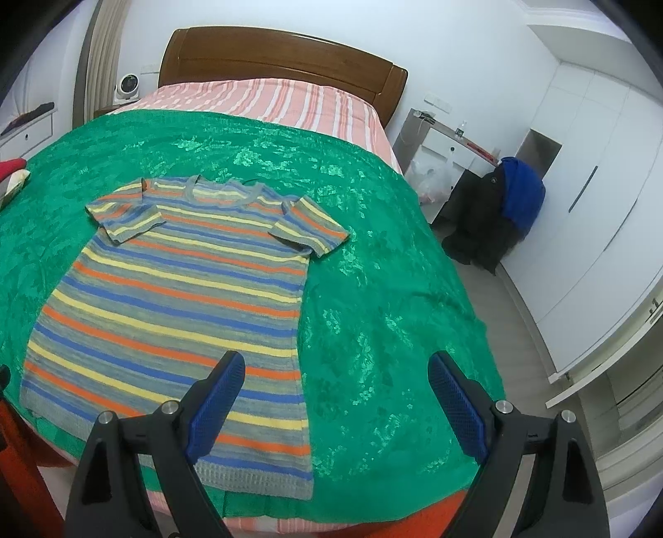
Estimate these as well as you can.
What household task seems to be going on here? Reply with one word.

Folding

Is it the case that the surface at [503, 212] is closer to the camera than the surface at [386, 163]?

No

Of the surface at [224, 345] and the surface at [292, 306], is the latter farther from the camera?

Yes

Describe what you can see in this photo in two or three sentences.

A short-sleeved garment with orange, yellow, blue and grey stripes is spread out on a green patterned cover on a bed with a dark wooden headboard. Two black gripper jaws with blue pads reach in from the bottom of the view. Around the bed are a small white table, dark and blue items of cloth hanging beside it, and tall white cabinets.

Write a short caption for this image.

Striped garment laid on a bed before a gripper

Estimate the camera's range to the bedspread seen at [373, 298]. Measure in inches.

15.5 in

